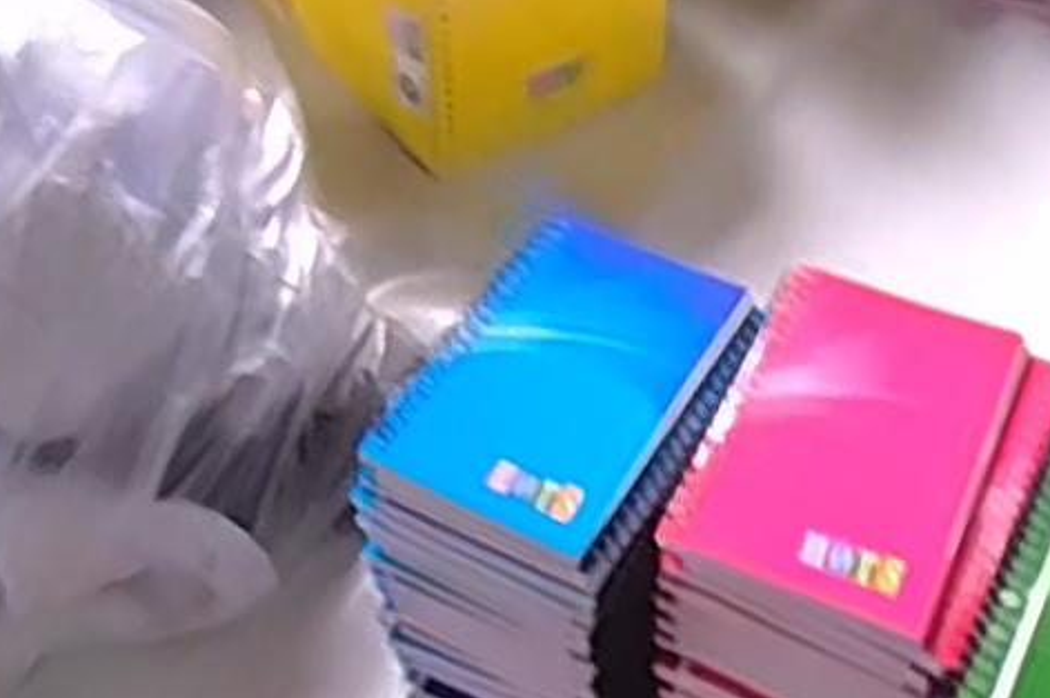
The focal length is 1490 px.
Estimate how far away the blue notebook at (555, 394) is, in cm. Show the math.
Opposite edges: (640, 246), (459, 531)
Real span ≈ 11.6 cm
Span in the image = √((640 - 459)² + (531 - 246)²) = 338 px
Depth = focal length · real span / span in the image = 1490 · 11.6 / 338 = 51.1 cm
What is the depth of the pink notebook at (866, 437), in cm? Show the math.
Opposite edges: (872, 286), (762, 596)
Real span ≈ 10.7 cm
Span in the image = √((872 - 762)² + (596 - 286)²) = 329 px
Depth = focal length · real span / span in the image = 1490 · 10.7 / 329 = 48.5 cm
